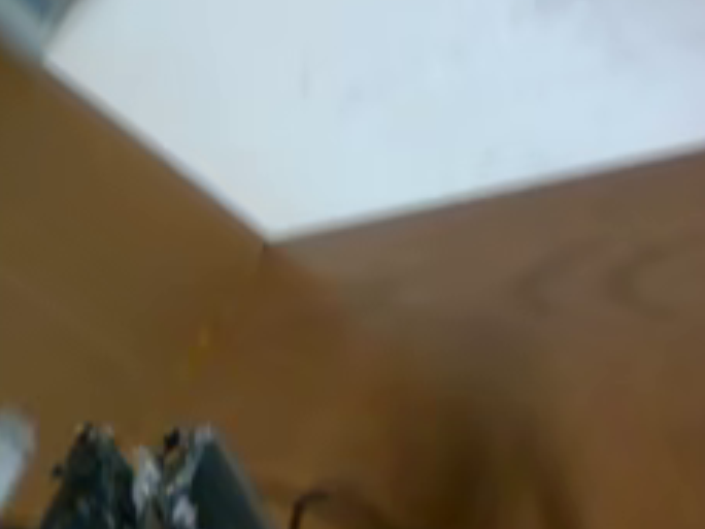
How far apart are the point at (462, 431) and the point at (44, 187) in real space, point to point? (in mm) Roughly is fine.
599
So how far away from us is the point at (471, 456) in this picture? (in mm) Roughly is fine.
679
Verify: the point at (149, 428) has smaller depth from the camera than the point at (329, 47).
no
Pick the farther one: the point at (44, 187) or the point at (462, 431).
point at (44, 187)
Depth estimate for the point at (660, 289), please. (in mm) Roughly is fine.
644
